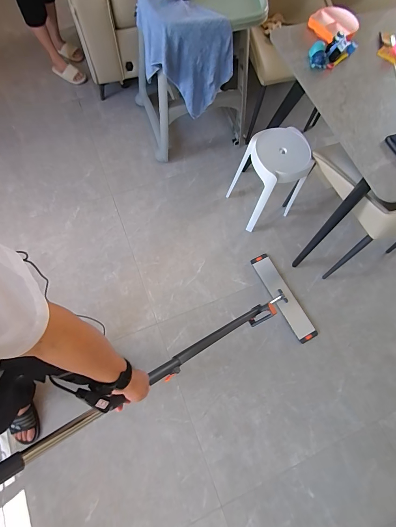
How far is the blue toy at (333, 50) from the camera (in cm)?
95.8
